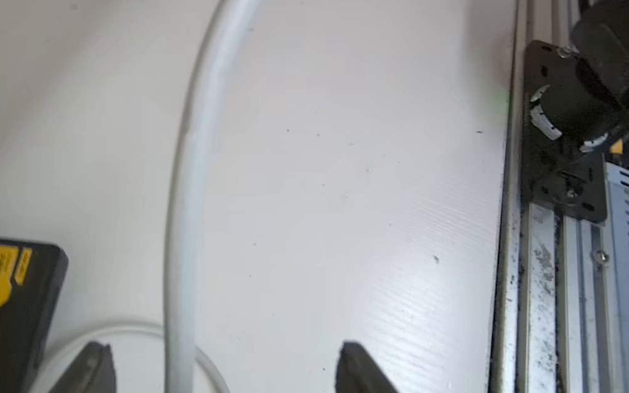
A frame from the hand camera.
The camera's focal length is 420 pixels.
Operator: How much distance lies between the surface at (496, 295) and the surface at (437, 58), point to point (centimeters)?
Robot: Just about 23.8 centimeters.
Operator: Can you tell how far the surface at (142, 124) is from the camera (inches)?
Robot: Approximately 14.8 inches.
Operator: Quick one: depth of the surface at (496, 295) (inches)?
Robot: Roughly 16.0 inches from the viewpoint.
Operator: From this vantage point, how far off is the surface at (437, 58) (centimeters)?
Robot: I'd estimate 49.4 centimeters.
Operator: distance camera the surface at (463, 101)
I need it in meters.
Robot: Looks like 0.477 meters.
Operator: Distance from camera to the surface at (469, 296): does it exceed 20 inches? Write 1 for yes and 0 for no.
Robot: 0
